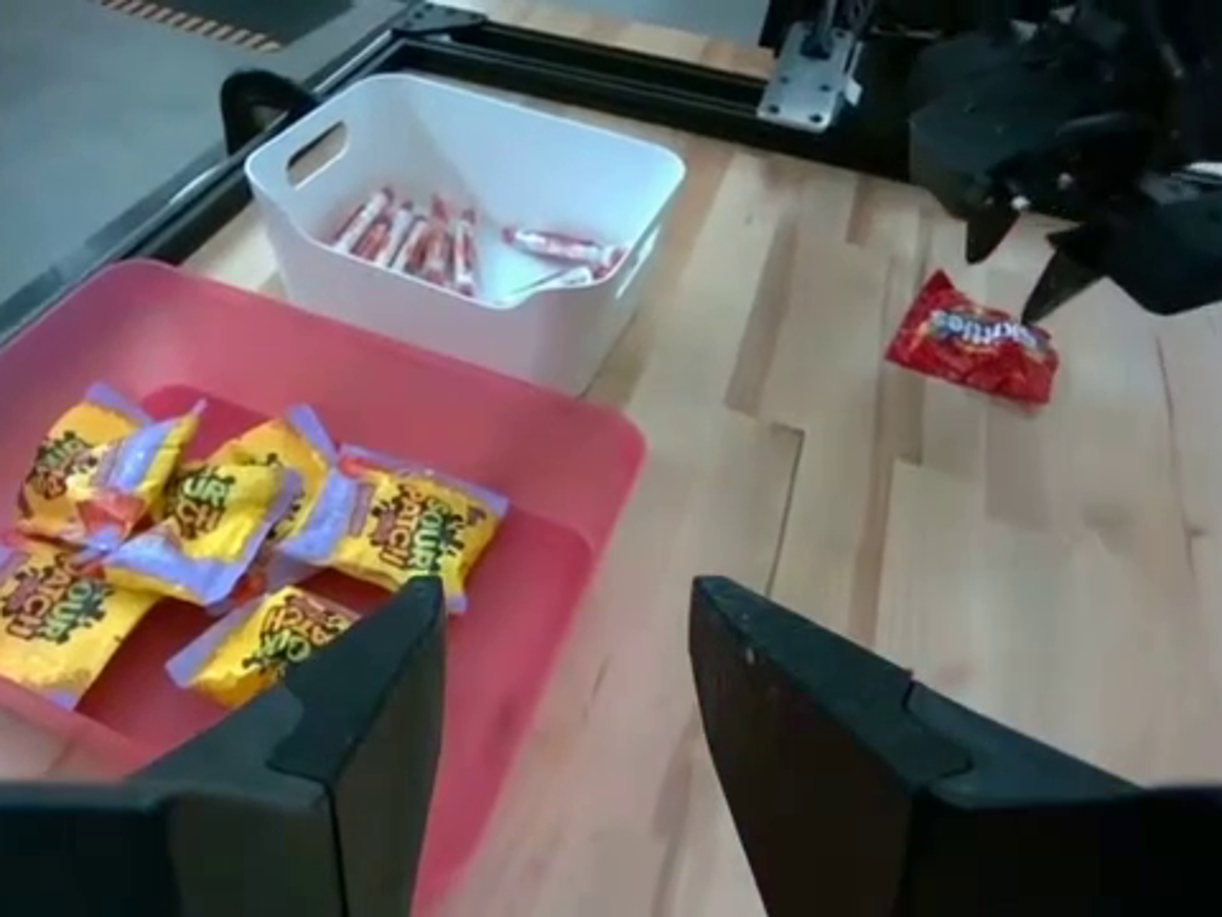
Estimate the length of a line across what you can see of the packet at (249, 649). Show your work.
True size ≈ 5.1 cm
Edge pixels: (197, 689), (319, 598)
Apparent size = √((319 - 197)² + (689 - 598)²) = 152 px
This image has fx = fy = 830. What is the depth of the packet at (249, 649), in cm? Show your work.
Distance = focal length · true size / apparent size = 830 · 5.1 / 152 = 27.8 cm
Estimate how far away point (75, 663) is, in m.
0.297
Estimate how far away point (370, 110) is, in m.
0.473
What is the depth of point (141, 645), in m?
0.317
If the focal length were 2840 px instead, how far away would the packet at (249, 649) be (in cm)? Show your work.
Distance = focal length · true size / apparent size = 2840 · 5.1 / 152 = 95.3 cm
